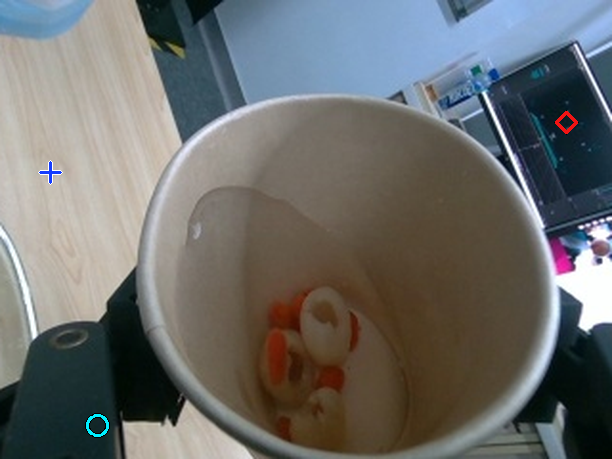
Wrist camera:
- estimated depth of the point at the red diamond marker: 1552 millimeters
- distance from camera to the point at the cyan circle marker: 49 millimeters
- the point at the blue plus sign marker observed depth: 376 millimeters
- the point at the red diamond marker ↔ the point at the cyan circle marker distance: 1841 millimeters
